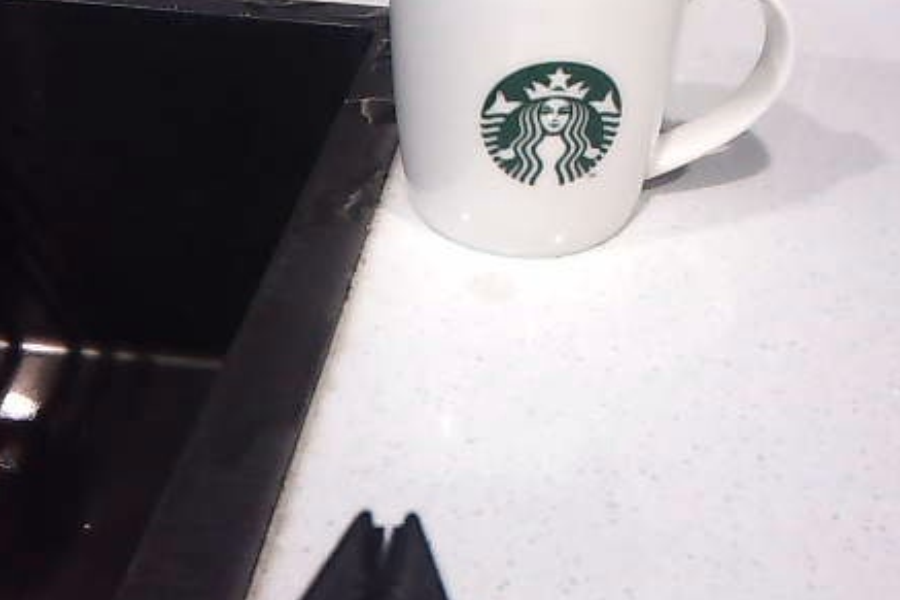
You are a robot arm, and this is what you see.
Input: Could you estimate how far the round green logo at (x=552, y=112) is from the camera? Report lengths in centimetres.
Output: about 25.4cm
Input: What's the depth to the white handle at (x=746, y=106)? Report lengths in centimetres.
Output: about 30.3cm
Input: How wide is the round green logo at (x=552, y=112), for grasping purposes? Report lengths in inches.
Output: about 1.5in
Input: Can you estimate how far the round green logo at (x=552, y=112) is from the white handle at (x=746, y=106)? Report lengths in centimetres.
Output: about 8.3cm
